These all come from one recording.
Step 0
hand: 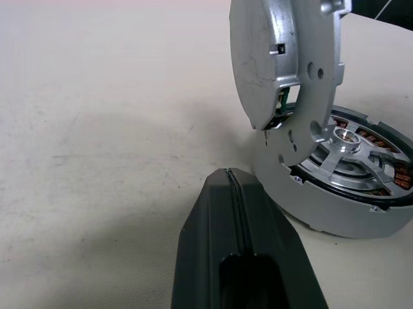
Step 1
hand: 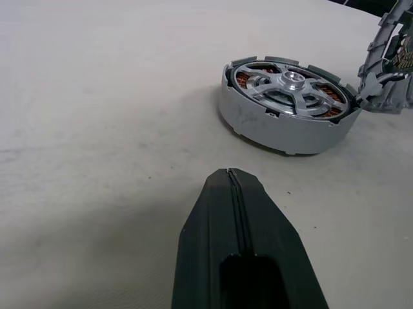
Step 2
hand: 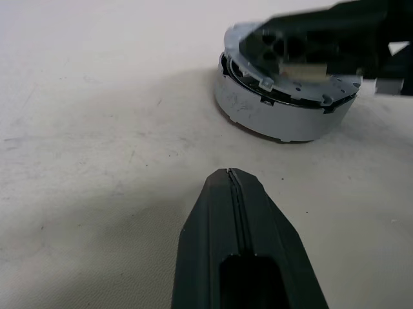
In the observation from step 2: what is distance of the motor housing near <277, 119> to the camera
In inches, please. 5.7 in
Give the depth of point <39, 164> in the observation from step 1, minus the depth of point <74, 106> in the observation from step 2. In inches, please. -1.3 in
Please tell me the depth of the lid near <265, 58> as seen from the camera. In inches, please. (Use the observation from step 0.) 3.6 in
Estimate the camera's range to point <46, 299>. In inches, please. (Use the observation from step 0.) 3.6 in
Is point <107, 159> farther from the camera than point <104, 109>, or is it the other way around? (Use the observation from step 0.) Point <104, 109>
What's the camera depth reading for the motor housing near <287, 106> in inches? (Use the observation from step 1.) 5.9 in
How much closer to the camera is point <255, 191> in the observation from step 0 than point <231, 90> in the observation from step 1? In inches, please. 3.0 in
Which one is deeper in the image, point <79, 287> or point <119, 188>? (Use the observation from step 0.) Point <119, 188>
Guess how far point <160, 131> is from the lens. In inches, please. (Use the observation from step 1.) 6.0 in
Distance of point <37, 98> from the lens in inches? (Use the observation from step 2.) 6.1 in
